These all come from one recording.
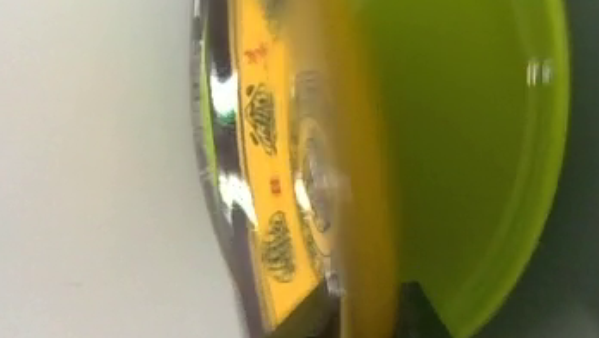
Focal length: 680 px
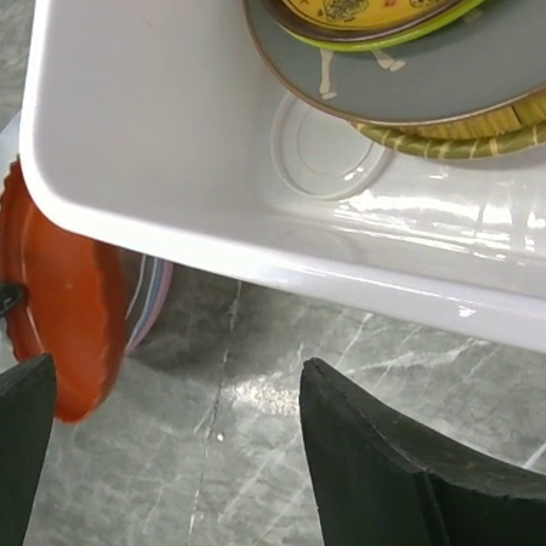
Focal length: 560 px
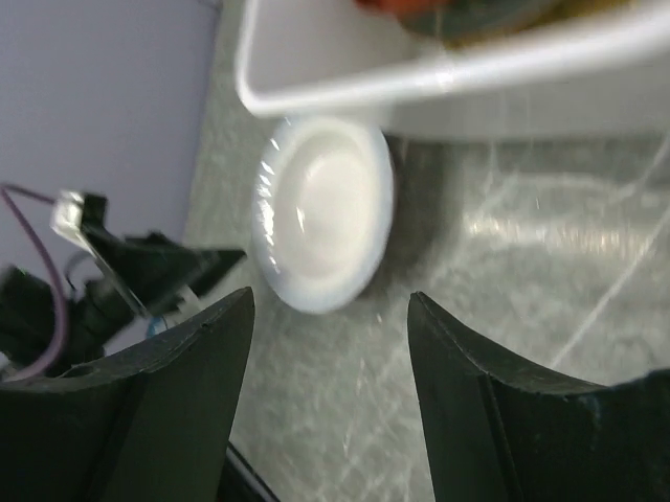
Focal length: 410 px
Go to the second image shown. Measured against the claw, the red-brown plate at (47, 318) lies left.
